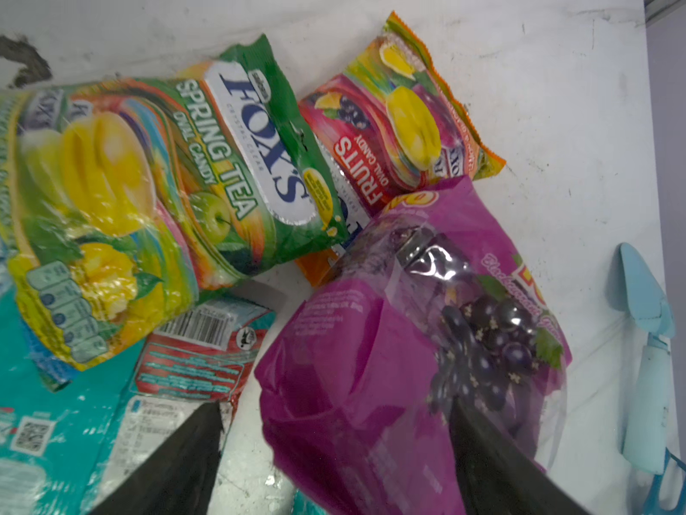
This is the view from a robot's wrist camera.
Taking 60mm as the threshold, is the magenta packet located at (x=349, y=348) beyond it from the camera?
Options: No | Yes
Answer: Yes
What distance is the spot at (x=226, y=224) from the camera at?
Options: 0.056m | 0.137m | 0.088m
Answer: 0.137m
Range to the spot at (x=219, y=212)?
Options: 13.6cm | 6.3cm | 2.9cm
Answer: 13.6cm
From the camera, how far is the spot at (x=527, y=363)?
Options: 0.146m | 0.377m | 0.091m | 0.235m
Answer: 0.146m
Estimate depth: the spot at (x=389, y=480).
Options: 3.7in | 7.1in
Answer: 3.7in
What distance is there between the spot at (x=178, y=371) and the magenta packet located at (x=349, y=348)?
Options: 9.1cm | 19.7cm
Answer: 9.1cm
